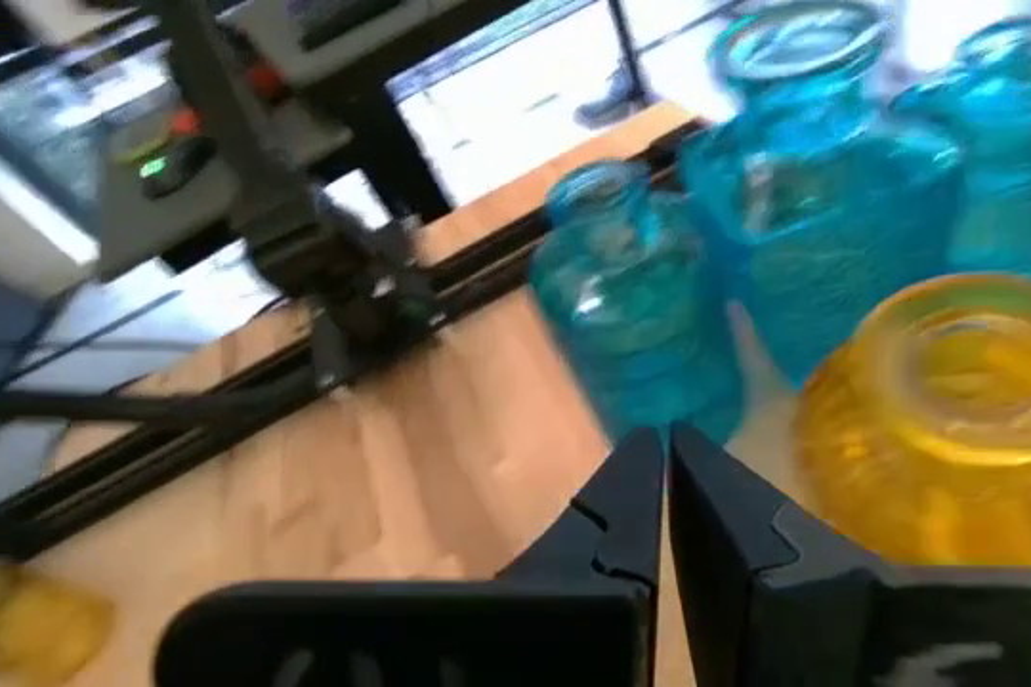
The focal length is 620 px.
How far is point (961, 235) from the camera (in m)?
0.199
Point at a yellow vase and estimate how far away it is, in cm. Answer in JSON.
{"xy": [986, 449], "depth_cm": 10.9}
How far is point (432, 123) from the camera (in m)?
3.170
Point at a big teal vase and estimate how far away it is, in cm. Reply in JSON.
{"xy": [821, 182], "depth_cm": 17.1}
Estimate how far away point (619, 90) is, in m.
2.767
